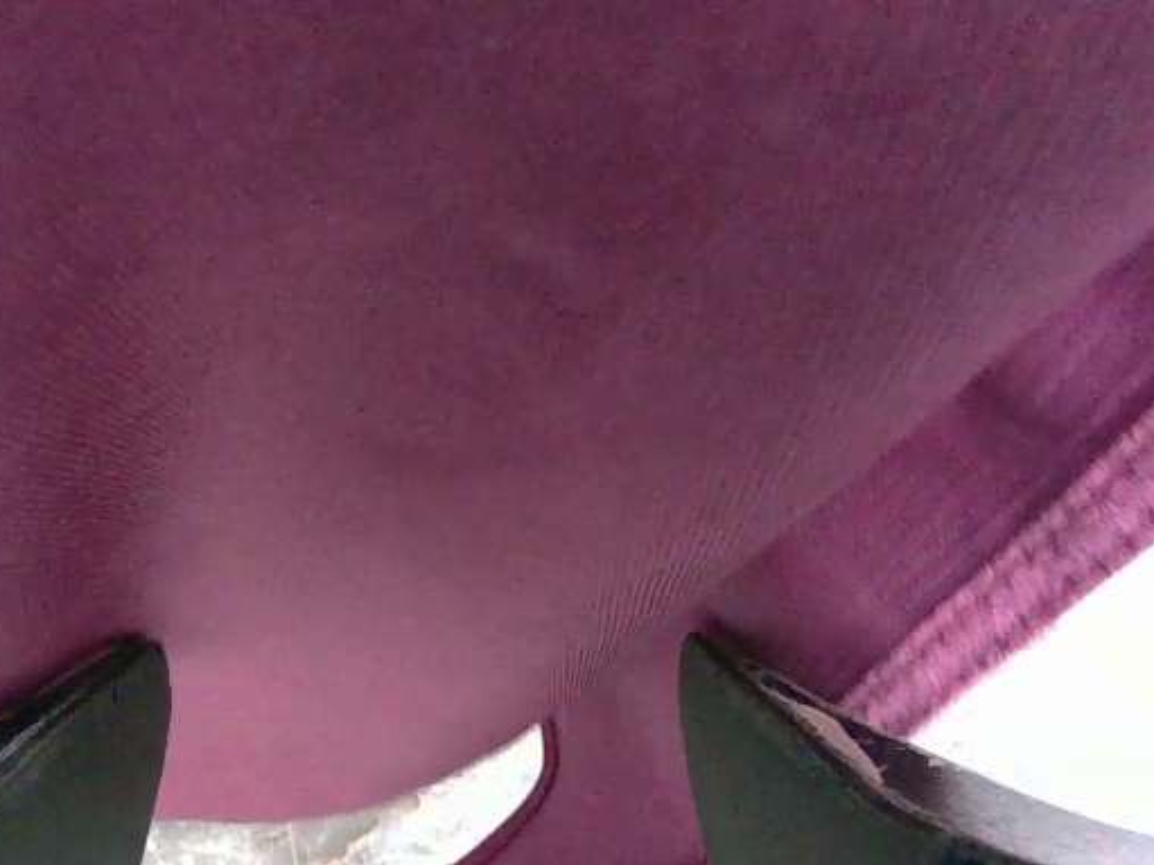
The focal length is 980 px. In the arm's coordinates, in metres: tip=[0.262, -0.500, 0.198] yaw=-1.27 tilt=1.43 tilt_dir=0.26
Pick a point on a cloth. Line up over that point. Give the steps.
Cloth: at (407, 351)
Going straight down, the gripper lands at: (383, 719)
Gap right in the image: about -0.015 m, ignoring height (the point only appears right of the landing spot because of the viewpoint)
Gap up in the image: about 0.018 m
Image right, in the arm's axes = (cos(yaw), sin(yaw)) = (cos(-1.27), sin(-1.27)) = (0.296, -0.955)
Image up, in the arm's axes = (-sin(yaw), cos(yaw)) = (0.955, 0.296)
Move = gap right * image right + gap up * image up = -0.015 * (0.296, -0.955) + 0.018 * (0.955, 0.296) = (0.013, 0.020) m
Goal = tip + move = (0.262, -0.500) + (0.013, 0.020) = (0.275, -0.480) m
Length of the move = sqrt(0.013^2 + 0.020^2) = 0.024 m
Already lined up (within 0.02 m)? 0.024 >= 0.02, so no
